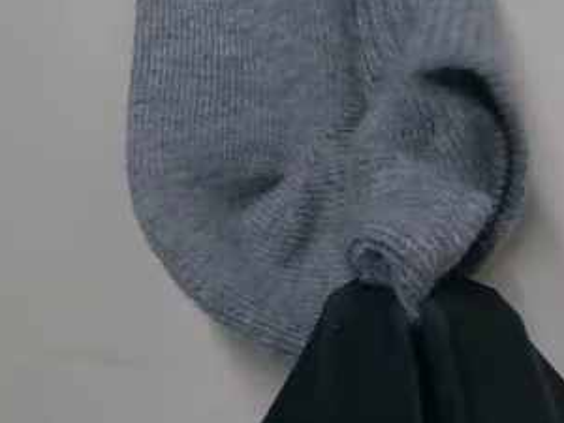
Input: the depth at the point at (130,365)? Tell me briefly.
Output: Around 0.118 m.
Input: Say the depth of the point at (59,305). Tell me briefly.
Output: Estimated at 0.126 m.
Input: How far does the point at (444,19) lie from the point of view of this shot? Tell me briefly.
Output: Maybe 0.106 m.
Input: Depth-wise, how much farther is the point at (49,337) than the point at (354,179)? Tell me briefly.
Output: by 0.023 m
